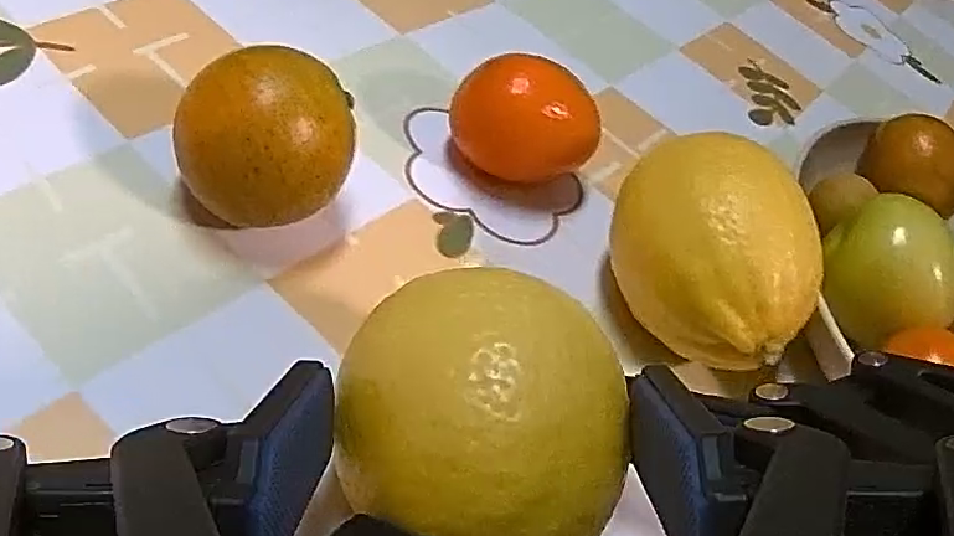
- From the camera's view, to catch the mandarin @ (x=524, y=114) before it topples sideways into the green tomato @ (x=891, y=271), put the support on its right or left side?
= right
- Viewing this photo upside down, on which side of the green tomato @ (x=891, y=271) does the mandarin @ (x=524, y=114) appear: left or right?
= right
